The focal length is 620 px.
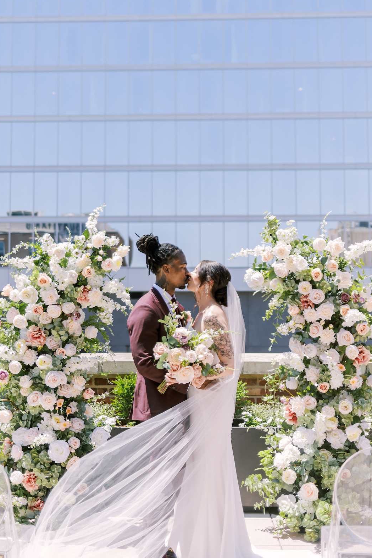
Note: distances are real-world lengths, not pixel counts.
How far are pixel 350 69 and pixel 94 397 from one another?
2321cm

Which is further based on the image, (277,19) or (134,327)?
(277,19)

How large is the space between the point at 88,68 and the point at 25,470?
75.4 ft

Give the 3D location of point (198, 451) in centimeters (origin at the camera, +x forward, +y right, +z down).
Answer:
(454, 9, 125)

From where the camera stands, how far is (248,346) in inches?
942

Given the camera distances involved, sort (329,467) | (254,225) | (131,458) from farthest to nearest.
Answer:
1. (254,225)
2. (329,467)
3. (131,458)

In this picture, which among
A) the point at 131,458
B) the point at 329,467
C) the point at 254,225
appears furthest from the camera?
the point at 254,225

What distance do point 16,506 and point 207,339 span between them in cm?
221

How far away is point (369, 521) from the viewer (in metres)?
3.54

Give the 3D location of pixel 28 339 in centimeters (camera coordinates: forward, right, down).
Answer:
(501, -128, 49)

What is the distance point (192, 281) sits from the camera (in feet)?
15.1

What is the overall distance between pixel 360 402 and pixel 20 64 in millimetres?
24005

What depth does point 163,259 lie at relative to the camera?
15.1ft

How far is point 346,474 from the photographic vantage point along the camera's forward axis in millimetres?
3479

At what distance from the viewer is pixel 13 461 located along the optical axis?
521 cm

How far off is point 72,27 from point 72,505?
24.8 m

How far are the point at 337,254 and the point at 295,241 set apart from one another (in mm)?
371

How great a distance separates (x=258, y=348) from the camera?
81.0 ft

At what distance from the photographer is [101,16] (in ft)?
83.7

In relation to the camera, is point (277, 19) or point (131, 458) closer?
point (131, 458)

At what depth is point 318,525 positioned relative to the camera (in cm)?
517

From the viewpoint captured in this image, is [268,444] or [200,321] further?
[268,444]

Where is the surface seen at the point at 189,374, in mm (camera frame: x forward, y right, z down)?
(4195, 23, 646)
